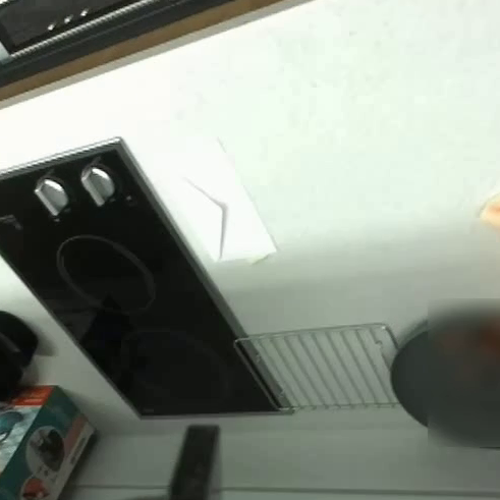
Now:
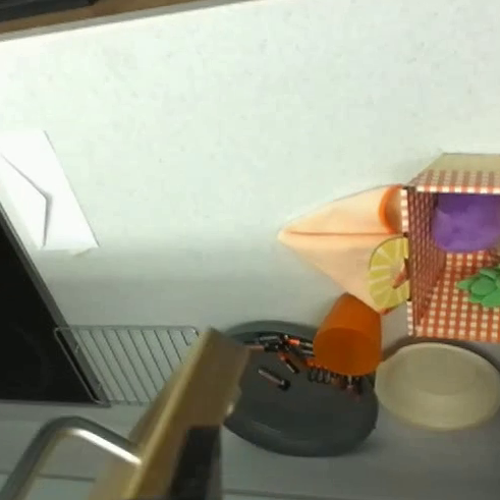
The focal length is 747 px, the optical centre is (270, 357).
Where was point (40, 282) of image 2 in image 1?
[217, 295]
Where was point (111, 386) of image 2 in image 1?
[294, 392]
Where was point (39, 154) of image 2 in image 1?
[211, 163]
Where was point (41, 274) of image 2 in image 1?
[218, 286]
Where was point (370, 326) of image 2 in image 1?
out of view
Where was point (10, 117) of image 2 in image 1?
[180, 130]
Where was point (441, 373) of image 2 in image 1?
out of view
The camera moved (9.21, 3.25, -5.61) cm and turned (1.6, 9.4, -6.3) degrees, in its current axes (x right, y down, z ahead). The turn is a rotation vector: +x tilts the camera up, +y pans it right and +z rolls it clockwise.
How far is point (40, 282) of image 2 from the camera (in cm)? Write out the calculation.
Match in image 1: (217, 295)
Lens distortion: small
With the camera's turn undone = (217, 295) rotated by (-1.6, -9.4, 6.3) degrees = (98, 302)
Parallax in x = 98 - 40 = 58 px
Pixels from centre = 98 - 270 = -172 px
Depth = (focal length * move right - pixels from centre * move ahead) / parallax = (747 * 9.21 - (-172) * (-5.61)) / 58 = (6879.87 - 964.92) / 58 = 5914.95 / 58 = 102.0 cm
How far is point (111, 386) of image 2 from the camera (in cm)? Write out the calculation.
Match in image 1: (294, 392)
Lens distortion: small
With the camera's turn undone = (294, 392) rotated by (-1.6, -9.4, 6.3) degrees = (166, 409)
Parallax in x = 166 - 111 = 55 px
Pixels from centre = 166 - 270 = -104 px
Depth = (focal length * move right - pixels from centre * move ahead) / parallax = (747 * 9.21 - (-104) * (-5.61)) / 55 = (6879.87 - 583.44) / 55 = 6296.43 / 55 = 114.5 cm
